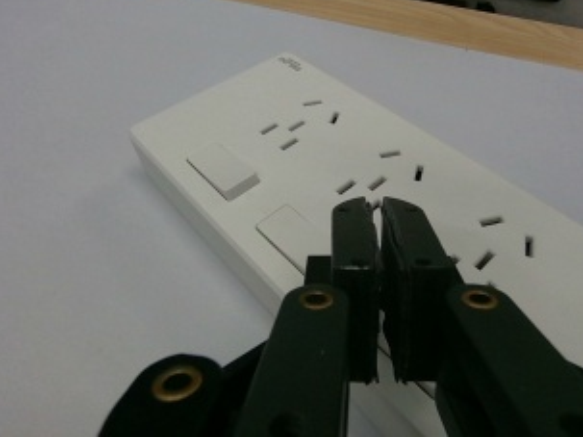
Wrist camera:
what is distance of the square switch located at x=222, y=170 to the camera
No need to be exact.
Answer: The square switch located at x=222, y=170 appears at a camera distance of 15 cm.
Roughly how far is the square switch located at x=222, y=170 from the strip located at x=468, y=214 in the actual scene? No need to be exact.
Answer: The direct distance between the square switch located at x=222, y=170 and the strip located at x=468, y=214 works out to 9 cm.
